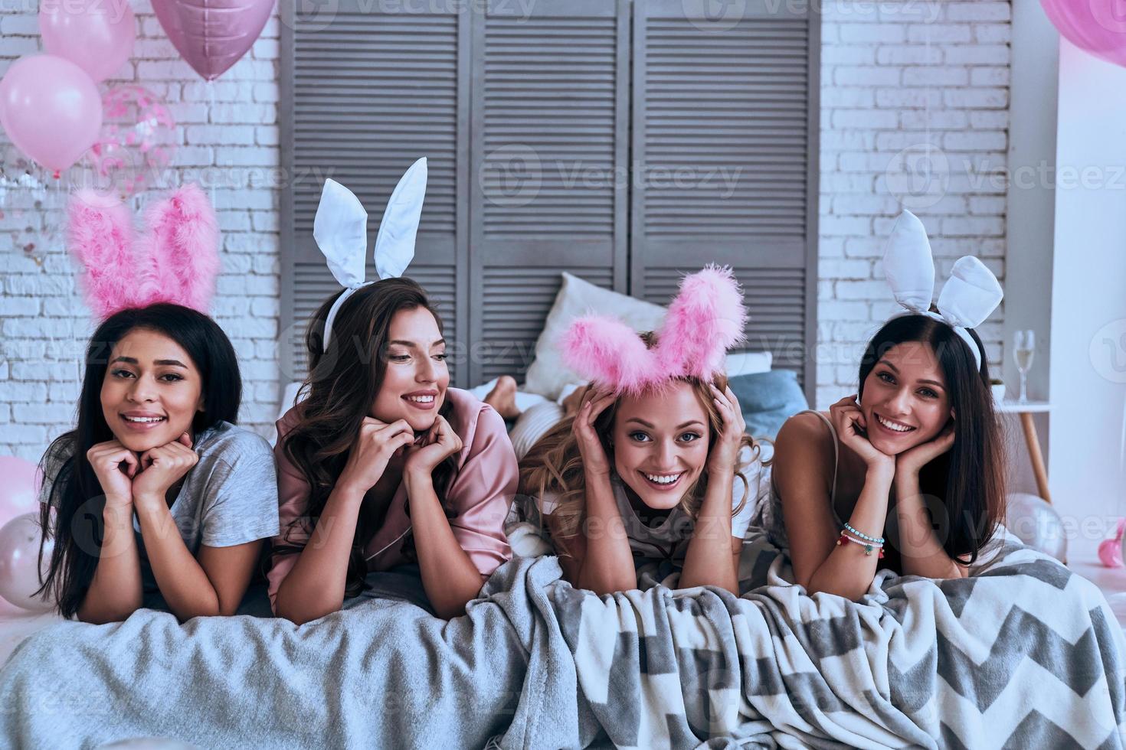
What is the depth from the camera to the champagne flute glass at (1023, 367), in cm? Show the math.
Edges: (1024, 330), (1024, 403)
True size across the line of sight: about 25.0 cm
Apparent size = 403 - 330 = 73 px
Focal length: about 910 px
Distance = focal length * true size / apparent size = 910 * 25.0 / 73 = 311.6 cm
